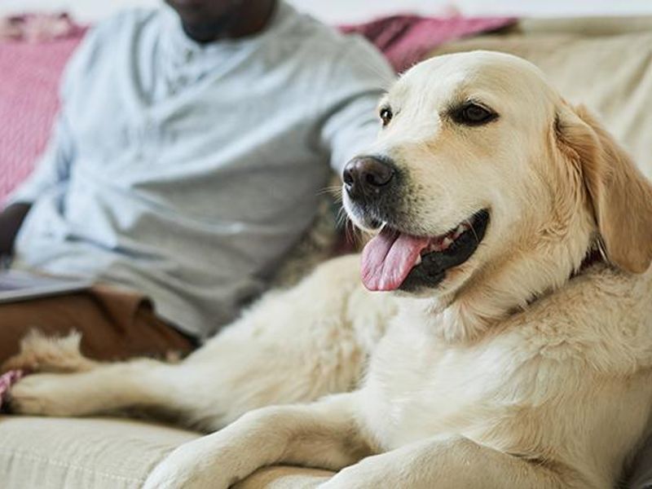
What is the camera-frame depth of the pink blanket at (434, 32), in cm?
225.6
